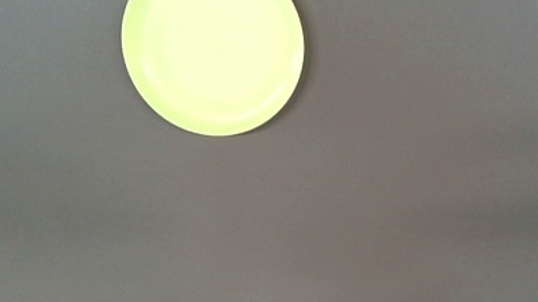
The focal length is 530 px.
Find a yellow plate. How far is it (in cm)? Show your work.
Location: (210, 23)
Endpoints: (122, 41), (302, 41)
Span in the image = 302 - 122 = 180 px
True span ≈ 18.5 cm
Distance from the camera = focal length × true span / span in the image = 530 × 18.5 / 180 = 54.5 cm
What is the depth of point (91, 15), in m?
0.540
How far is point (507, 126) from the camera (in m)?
0.568
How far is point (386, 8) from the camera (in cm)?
53.2
